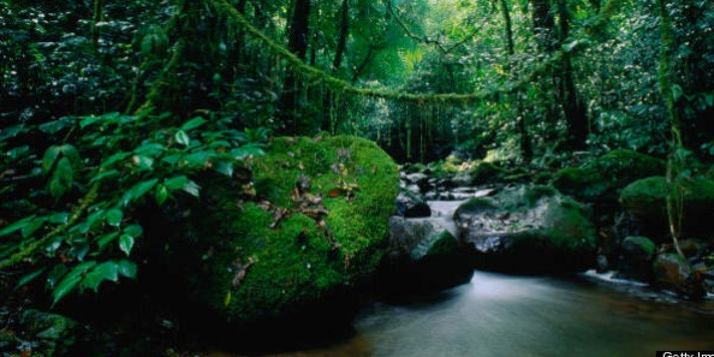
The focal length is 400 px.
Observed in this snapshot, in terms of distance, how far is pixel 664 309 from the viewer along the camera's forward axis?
4.06 meters

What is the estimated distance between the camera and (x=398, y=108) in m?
4.27

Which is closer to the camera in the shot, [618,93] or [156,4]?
[156,4]

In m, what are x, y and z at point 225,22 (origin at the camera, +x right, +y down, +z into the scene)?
(-1.35, -1.60, 4.14)

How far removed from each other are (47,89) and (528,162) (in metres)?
10.3

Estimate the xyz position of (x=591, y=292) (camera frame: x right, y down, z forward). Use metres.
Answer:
(2.83, 1.37, 4.80)

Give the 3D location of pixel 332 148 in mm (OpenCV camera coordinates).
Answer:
(-242, -298, 3984)

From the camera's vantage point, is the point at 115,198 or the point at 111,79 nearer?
the point at 115,198

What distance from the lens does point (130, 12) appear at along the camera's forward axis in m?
4.66

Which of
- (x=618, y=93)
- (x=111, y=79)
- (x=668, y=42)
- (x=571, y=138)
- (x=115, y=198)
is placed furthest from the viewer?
(x=571, y=138)

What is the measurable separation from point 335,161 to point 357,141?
1.13 ft

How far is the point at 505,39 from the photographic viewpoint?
931cm

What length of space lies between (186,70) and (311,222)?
6.97ft

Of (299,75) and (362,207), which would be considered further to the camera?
(299,75)

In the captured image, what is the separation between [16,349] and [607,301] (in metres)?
5.20

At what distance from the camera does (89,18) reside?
4667mm

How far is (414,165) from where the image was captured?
15.6 metres

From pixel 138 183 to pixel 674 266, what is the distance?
17.8ft

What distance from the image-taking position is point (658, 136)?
20.9 feet

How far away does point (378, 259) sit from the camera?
3279mm

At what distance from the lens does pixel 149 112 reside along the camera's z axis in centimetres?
331

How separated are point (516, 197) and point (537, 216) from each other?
24.2 inches

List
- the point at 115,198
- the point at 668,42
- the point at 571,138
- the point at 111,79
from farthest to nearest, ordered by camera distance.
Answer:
the point at 571,138, the point at 111,79, the point at 668,42, the point at 115,198
